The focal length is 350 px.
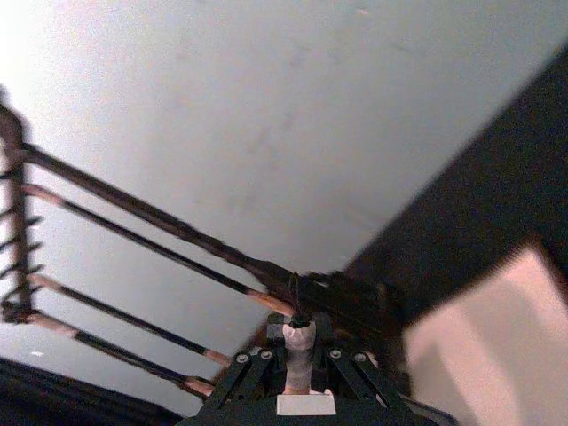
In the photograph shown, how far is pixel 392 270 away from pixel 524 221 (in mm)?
148

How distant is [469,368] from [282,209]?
27.3 cm

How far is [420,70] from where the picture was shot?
1.017ft

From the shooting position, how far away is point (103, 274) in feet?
1.997

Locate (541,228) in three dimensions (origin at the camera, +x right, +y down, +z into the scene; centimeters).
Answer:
(16.5, 1.0, 22.0)

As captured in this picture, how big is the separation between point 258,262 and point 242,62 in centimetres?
19.3

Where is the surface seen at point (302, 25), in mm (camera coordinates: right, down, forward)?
(17, -164, 303)

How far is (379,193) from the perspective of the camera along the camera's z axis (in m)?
0.399

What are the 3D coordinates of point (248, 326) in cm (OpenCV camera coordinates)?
(-6.0, 20.3, 62.8)

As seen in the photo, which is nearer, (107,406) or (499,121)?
(499,121)

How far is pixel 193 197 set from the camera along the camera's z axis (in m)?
0.454

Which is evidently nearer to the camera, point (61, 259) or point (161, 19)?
point (161, 19)

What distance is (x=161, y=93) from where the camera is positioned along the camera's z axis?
367mm

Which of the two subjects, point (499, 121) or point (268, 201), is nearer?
point (499, 121)

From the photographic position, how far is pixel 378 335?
279mm

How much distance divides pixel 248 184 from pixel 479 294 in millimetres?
273

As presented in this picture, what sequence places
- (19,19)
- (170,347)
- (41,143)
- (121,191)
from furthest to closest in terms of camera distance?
(170,347), (41,143), (19,19), (121,191)

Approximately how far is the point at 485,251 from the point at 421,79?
6.39 inches

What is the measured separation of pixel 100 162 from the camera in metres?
0.443

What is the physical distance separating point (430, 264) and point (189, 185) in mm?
294

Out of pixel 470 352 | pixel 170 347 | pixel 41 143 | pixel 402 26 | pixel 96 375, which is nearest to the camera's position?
pixel 470 352

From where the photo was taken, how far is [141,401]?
0.962 m

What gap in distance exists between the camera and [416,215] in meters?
0.367
